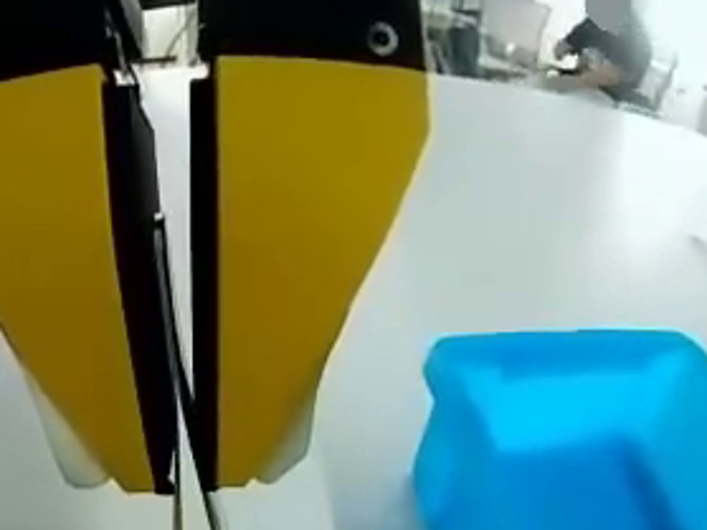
Q: Compared with point x=586, y=442, is point x=556, y=336 farther from the camera? (Y/N)
A: N
Q: Tell me the distance from the viewpoint to point x=366, y=417. Measure in centimeters. Answer in a sentence.
A: The camera sees point x=366, y=417 at a depth of 19.3 cm.
Q: I want the depth gap: how far behind point x=492, y=521 is point x=173, y=196? Measure in centimeters. Answer in a sentence.
A: How much farther point x=173, y=196 is than point x=492, y=521 from the camera: 21.6 cm.
